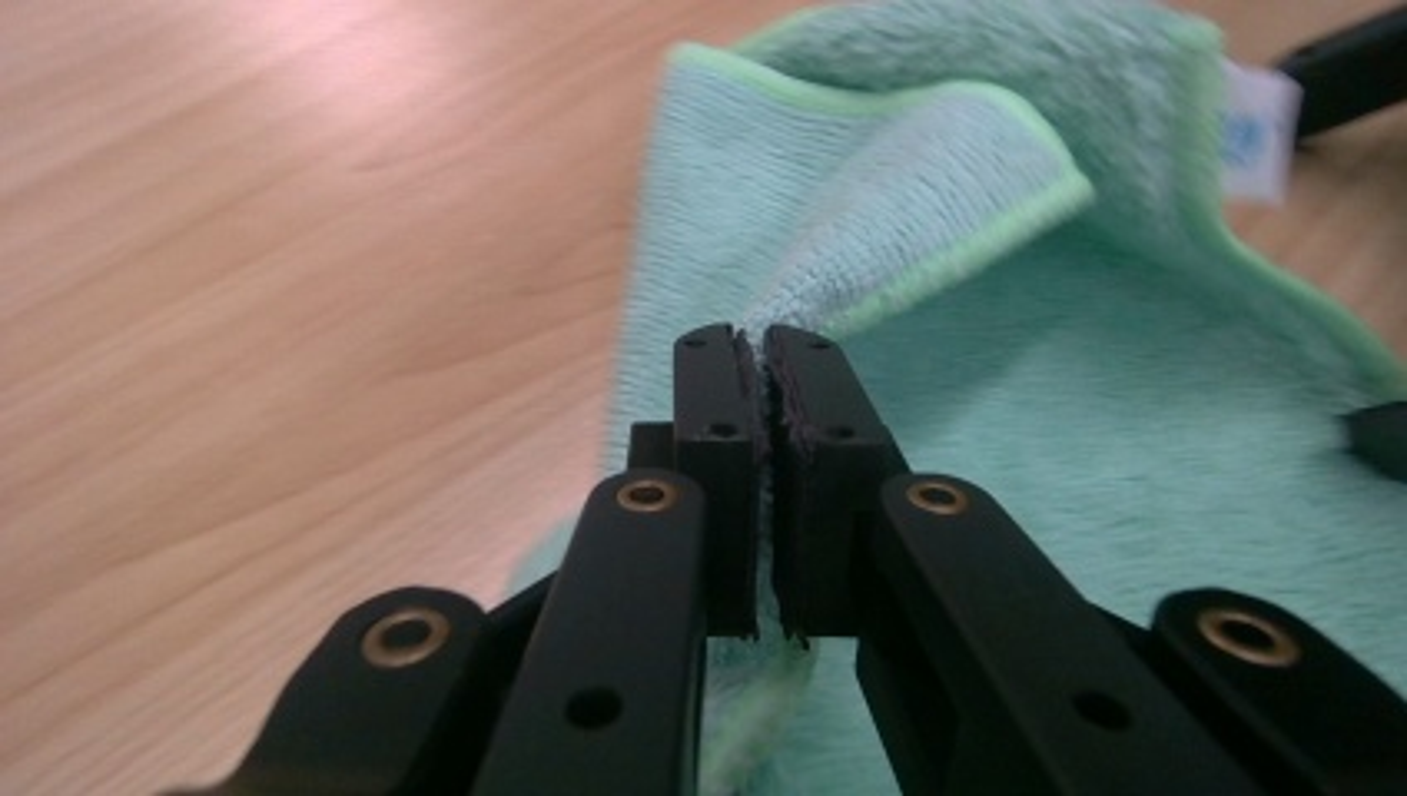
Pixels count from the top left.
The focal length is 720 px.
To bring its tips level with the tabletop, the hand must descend 0.036m.
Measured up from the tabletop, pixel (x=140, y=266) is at 0.000m.
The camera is 0.137m above the tabletop.
